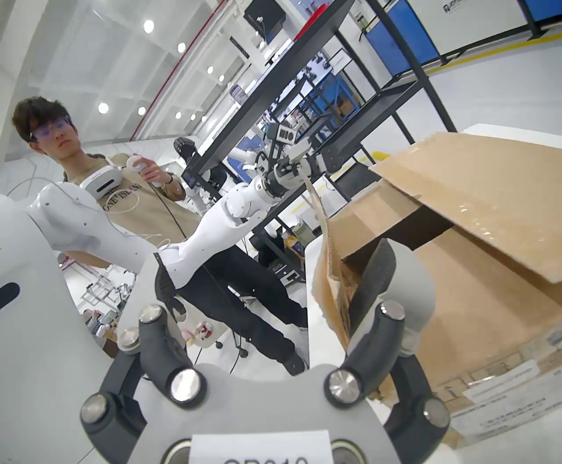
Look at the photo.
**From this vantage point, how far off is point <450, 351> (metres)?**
0.136 m.

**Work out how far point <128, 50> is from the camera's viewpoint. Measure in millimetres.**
The depth is 3516 mm.

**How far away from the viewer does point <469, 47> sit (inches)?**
Roughly 77.7 in from the viewpoint.

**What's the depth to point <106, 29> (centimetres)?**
Roughly 296.1 cm.

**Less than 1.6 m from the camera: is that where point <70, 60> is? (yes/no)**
No.

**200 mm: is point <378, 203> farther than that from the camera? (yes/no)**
Yes.

